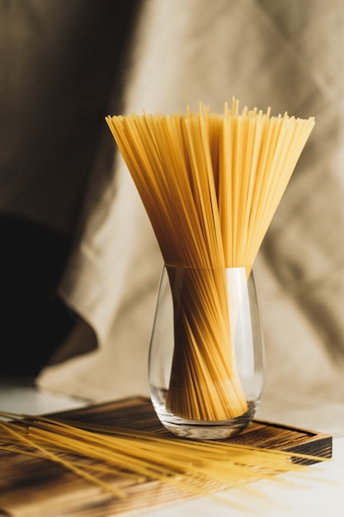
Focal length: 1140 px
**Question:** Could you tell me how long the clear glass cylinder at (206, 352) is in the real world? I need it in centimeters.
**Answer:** roughly 13.2 cm

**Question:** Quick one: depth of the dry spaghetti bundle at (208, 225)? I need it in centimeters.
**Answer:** roughly 88.2 cm

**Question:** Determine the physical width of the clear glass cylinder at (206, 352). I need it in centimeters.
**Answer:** roughly 8.8 cm

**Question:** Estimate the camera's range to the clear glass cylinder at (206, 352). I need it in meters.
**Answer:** roughly 0.889 m

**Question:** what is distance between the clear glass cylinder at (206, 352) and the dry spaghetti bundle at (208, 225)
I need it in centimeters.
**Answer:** roughly 9.9 cm

